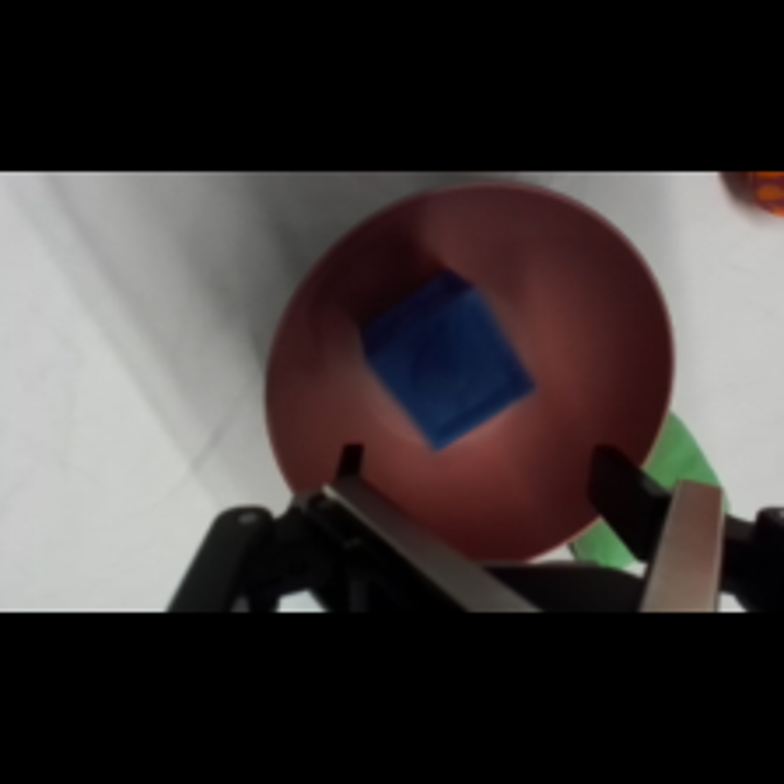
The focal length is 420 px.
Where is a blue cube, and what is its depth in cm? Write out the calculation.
Pixel: (442, 351)
Edges: (407, 302), (484, 419)
Span in pixels = sqrt((484 - 407)**2 + (419 - 302)**2) = 140 px
Real span ~ 6.4 cm
Distance from the camera = focal length * real span / span in pixels = 420 * 6.4 / 140 = 19.2 cm
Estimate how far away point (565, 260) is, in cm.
18.8
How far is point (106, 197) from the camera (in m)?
0.193
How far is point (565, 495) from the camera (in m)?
0.216
